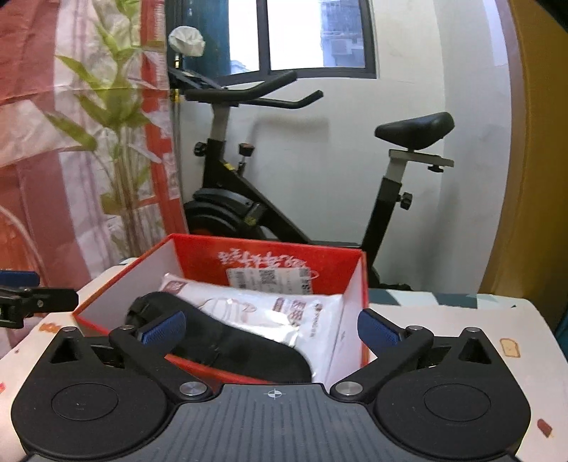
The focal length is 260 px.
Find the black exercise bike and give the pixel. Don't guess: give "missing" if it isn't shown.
x=258, y=200
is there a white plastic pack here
yes
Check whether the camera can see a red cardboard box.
yes
